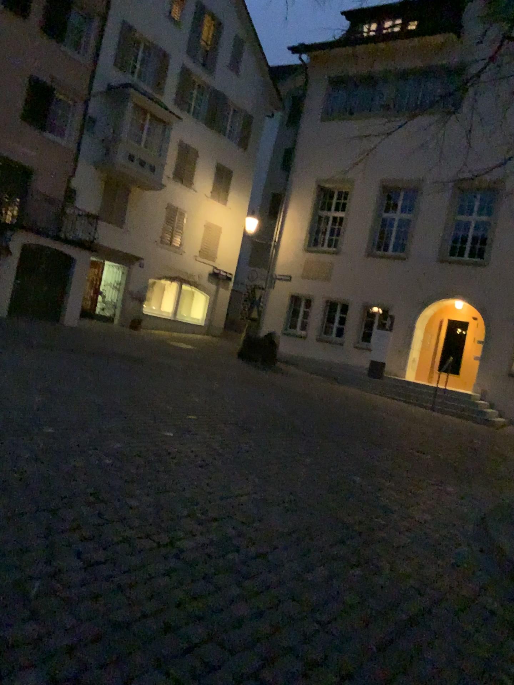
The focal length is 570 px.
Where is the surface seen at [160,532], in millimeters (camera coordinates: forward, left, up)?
(3219, 541, -1119)

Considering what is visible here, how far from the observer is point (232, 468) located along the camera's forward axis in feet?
16.3

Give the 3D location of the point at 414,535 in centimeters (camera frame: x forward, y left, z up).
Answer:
(415, -116, -146)

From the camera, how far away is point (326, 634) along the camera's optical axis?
2.47m

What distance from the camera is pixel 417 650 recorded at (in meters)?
2.49

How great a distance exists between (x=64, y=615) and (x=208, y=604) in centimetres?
62

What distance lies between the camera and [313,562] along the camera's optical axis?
3.24 meters

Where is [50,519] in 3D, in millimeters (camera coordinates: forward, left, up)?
(3094, 1117, -1002)

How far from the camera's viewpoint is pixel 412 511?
480 cm

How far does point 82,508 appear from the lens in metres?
3.33

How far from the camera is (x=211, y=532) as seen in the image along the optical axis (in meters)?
3.38

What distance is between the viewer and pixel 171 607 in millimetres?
2424

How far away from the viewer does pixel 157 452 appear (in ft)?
16.1

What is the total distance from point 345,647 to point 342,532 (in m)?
1.49
